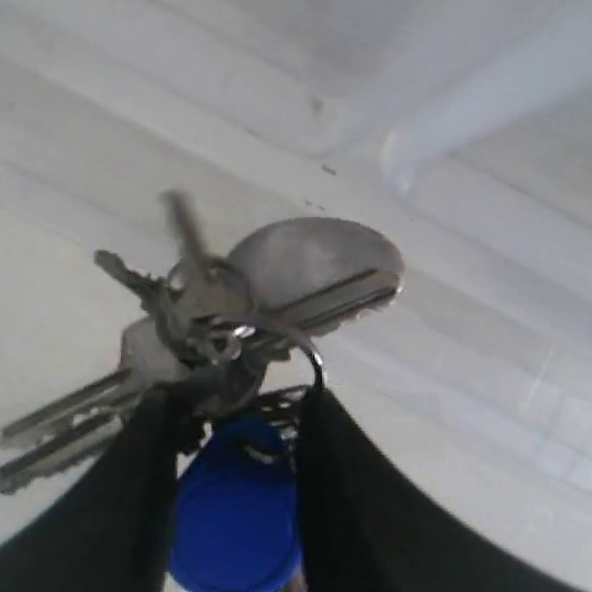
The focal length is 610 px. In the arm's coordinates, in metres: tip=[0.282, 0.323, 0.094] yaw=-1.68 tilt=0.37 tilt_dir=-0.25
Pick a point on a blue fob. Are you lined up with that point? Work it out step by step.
Blue fob: pixel (236, 519)
Spot straight below the gripper: (237, 430)
Error right in the picture ≈ -0.002 m
Error up in the picture ≈ -0.012 m
Picture right, in the arm's axes = (cos(yaw), sin(yaw)) = (cos(-1.68), sin(-1.68)) = (-0.109, -0.994)
Picture up, in the arm's axes = (-sin(yaw), cos(yaw)) = (0.994, -0.109)
Move = error right · picture right + error up · picture up = -0.002 · (-0.109, -0.994) + (-0.012) · (0.994, -0.109) = (-0.012, 0.003) m
Target = tip + move = (0.282, 0.323) + (-0.012, 0.003) = (0.270, 0.326) m
Distance to move = √((-0.012)² + 0.003²) = 0.012 m
Lined up (within 0.02 m)? 0.012 < 0.02, so yes
